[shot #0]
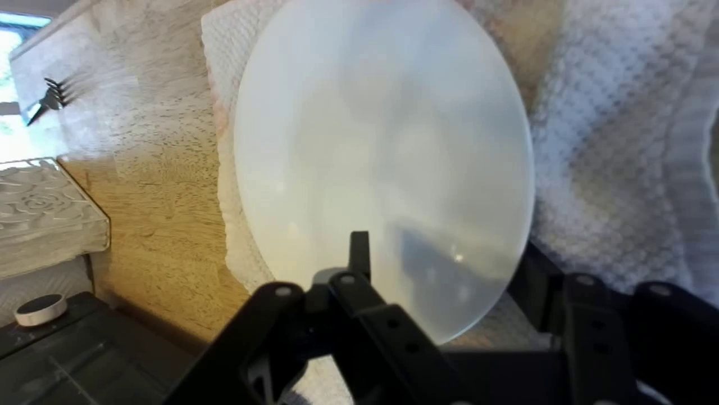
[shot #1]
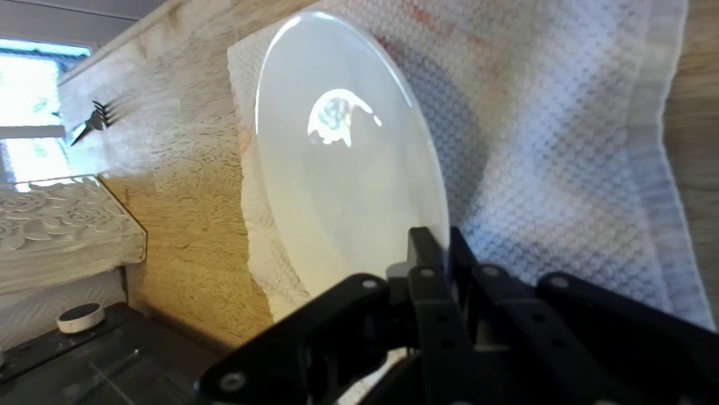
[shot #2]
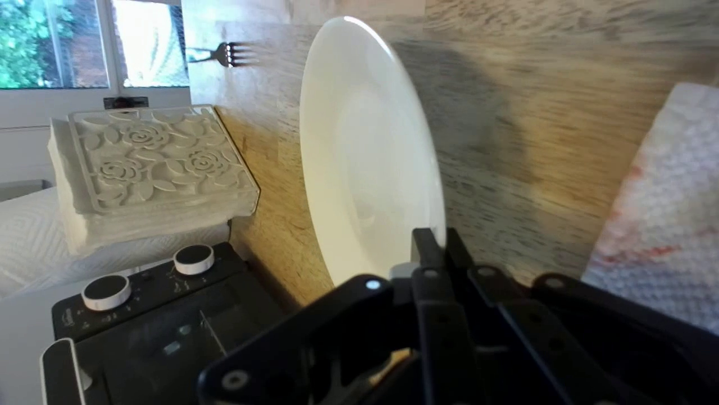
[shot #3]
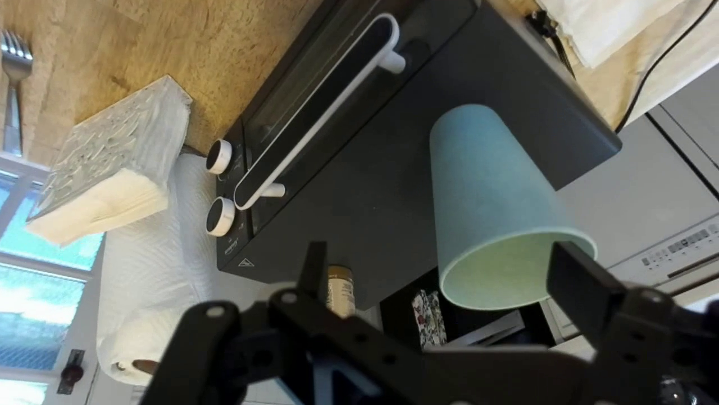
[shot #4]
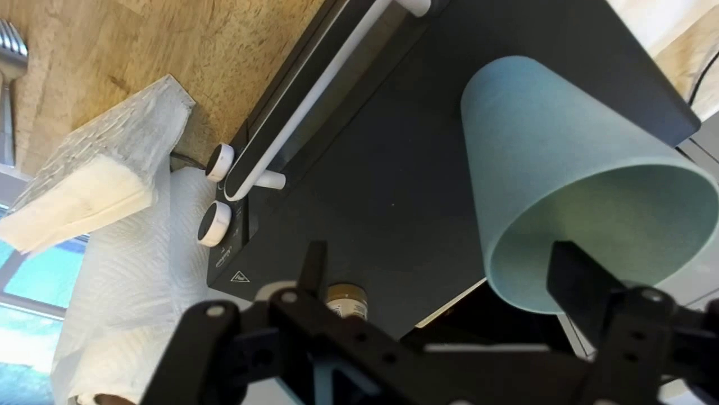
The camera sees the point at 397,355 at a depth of 86 millimeters.
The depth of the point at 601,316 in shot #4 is 127 millimeters.
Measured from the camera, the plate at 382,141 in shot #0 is 173 millimeters away.
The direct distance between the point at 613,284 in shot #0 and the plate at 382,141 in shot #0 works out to 99 millimeters.
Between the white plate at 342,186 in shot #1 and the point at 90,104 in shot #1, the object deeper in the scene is the point at 90,104 in shot #1.
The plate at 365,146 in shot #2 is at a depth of 236 millimeters.
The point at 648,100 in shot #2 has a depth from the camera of 155 millimeters.
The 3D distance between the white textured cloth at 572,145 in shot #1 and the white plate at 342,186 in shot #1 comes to 119 millimeters.
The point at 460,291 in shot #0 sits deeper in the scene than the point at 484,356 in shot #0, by 64 millimeters.
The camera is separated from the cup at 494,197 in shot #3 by 232 millimeters.
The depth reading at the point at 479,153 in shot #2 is 219 millimeters.
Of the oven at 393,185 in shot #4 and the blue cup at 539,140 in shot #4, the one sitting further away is the oven.
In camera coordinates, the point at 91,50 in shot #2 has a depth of 1365 millimeters.
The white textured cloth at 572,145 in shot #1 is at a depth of 147 millimeters.
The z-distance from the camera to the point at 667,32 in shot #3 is 509 millimeters.
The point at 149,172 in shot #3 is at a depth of 384 millimeters.
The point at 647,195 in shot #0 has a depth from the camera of 130 millimeters.
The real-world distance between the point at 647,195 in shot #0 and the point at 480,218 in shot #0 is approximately 52 millimeters.
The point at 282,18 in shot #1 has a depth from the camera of 260 millimeters.
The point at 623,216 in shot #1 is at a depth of 140 millimeters.
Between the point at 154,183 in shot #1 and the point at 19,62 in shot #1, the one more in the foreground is the point at 154,183 in shot #1.
